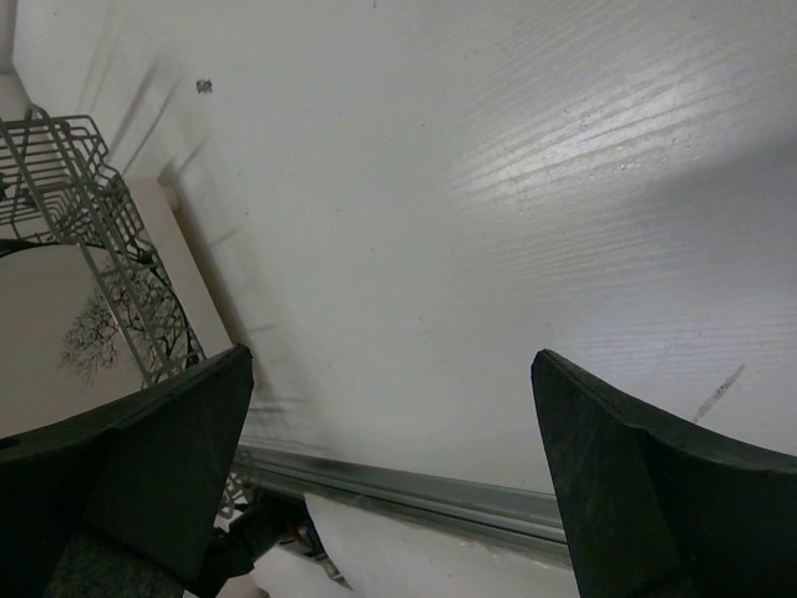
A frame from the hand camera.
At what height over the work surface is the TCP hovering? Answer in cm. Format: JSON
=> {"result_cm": 14.3}
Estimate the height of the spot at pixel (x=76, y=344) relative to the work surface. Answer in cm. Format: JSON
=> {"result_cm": 15.0}
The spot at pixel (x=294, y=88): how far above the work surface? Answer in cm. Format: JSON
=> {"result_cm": 0.0}
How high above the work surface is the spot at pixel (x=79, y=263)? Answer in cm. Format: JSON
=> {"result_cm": 11.8}
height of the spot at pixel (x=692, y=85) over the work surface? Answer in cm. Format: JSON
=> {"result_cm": 0.0}
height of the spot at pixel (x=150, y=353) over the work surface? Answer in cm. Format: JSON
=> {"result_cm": 9.4}
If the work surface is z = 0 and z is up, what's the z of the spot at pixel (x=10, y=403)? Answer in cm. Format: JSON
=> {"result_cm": 21.6}
